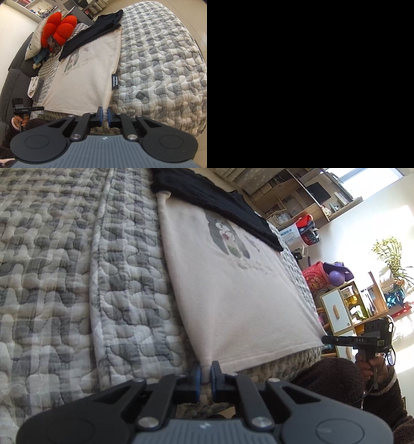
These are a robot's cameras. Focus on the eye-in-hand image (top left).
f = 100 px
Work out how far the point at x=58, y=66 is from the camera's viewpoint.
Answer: 49.8 centimeters
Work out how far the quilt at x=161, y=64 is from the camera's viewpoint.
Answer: 16.3 centimeters
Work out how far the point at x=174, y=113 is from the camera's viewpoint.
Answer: 12.4 centimeters
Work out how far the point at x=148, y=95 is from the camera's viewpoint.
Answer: 15.9 centimeters
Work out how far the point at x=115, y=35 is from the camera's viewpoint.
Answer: 28.0 centimeters
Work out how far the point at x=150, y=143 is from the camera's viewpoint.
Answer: 4.7 centimeters
